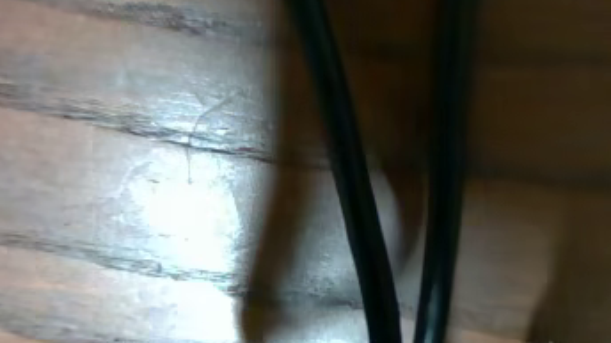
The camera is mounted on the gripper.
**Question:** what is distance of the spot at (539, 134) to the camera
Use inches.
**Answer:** 3.0 inches.

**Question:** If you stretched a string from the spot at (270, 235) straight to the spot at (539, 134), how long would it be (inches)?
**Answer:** 1.7 inches.

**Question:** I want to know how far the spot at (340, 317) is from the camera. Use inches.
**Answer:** 3.8 inches.

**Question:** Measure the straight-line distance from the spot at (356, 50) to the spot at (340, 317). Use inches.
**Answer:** 1.8 inches.

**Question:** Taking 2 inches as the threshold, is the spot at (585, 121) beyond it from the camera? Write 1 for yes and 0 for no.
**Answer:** 1

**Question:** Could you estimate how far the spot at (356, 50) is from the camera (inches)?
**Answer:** 3.0 inches.

